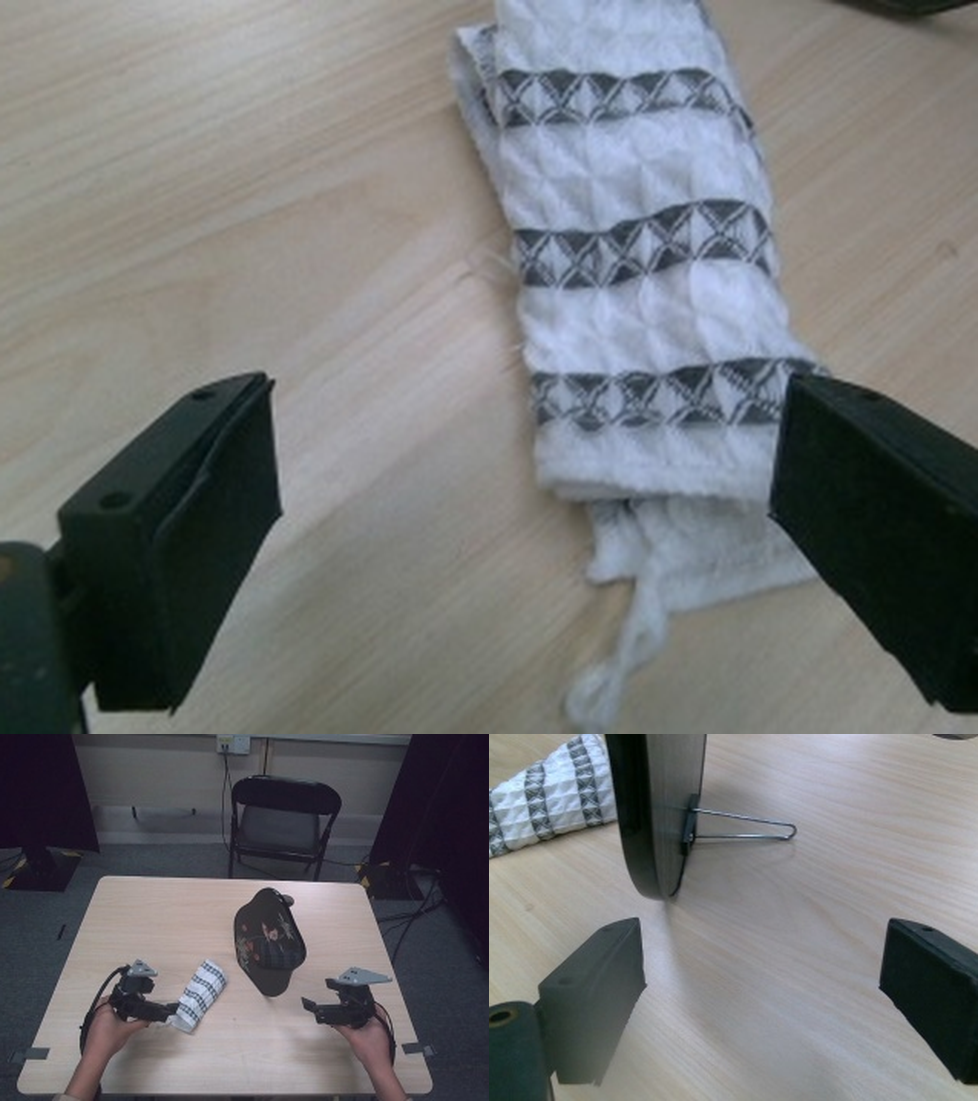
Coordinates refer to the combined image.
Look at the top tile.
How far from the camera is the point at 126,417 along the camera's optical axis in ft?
0.45

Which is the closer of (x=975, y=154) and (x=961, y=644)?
(x=961, y=644)

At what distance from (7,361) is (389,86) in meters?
0.12

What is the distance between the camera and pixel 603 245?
141 millimetres

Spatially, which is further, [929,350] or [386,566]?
[929,350]

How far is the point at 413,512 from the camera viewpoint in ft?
0.46

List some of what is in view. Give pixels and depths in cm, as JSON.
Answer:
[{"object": "cloth", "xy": [643, 288], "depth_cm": 13.6}]

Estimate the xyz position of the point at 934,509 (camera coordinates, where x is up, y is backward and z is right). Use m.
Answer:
(-0.014, -0.069, 0.045)

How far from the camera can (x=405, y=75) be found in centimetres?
18.5

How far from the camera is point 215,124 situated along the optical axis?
16.9cm

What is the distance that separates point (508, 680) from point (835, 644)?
0.07 meters

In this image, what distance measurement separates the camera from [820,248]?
0.603 ft

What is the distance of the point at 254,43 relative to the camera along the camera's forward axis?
7.13 inches

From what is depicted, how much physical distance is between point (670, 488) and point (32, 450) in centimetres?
12.7

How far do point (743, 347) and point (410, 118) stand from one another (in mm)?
107

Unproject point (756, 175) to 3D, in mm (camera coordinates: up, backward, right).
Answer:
(43, -151, 59)

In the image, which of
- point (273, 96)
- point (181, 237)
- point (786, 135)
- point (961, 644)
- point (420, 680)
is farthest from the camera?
point (786, 135)

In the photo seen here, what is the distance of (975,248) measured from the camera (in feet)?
0.63
